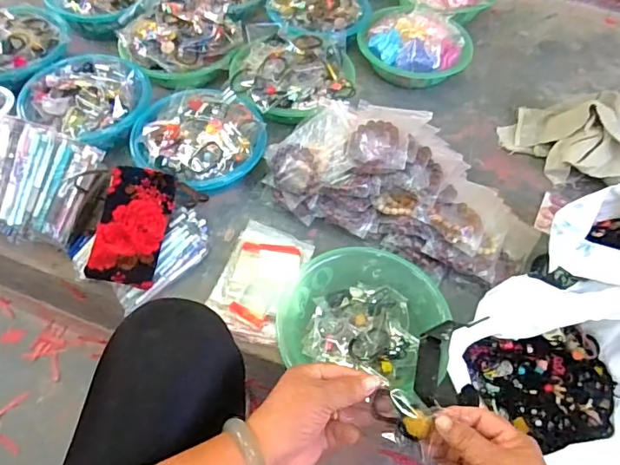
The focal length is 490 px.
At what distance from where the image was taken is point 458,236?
29.62 inches

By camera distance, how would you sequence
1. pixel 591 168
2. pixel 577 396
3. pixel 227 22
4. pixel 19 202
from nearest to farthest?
pixel 577 396
pixel 19 202
pixel 591 168
pixel 227 22

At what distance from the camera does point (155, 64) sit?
3.061ft

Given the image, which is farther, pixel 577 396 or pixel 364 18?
pixel 364 18

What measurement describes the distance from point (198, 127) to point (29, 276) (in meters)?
0.37

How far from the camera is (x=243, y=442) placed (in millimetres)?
372

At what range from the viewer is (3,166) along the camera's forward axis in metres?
0.72

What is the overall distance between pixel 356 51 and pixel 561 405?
785mm

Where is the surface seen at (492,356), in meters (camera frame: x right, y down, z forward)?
(0.256, 0.173, 0.682)

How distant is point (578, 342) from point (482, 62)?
2.290 feet

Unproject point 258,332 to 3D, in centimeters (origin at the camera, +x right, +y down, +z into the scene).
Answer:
(-7.5, 14.6, 70.8)

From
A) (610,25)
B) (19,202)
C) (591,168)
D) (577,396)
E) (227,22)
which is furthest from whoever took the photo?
(610,25)

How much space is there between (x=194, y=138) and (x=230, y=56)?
241 mm

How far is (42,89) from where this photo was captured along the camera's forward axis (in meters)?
0.86

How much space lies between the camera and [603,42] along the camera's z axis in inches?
47.70

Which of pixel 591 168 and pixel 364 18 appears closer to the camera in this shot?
pixel 591 168

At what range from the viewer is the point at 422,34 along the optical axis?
39.04 inches

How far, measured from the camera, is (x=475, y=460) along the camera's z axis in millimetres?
379

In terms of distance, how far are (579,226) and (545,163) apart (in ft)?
0.83

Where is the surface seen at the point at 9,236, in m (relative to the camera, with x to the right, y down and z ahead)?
(-0.481, 0.006, 0.778)

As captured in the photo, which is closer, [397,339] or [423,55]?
[397,339]

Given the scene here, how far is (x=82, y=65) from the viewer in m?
0.90

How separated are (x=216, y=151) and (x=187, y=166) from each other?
0.173ft
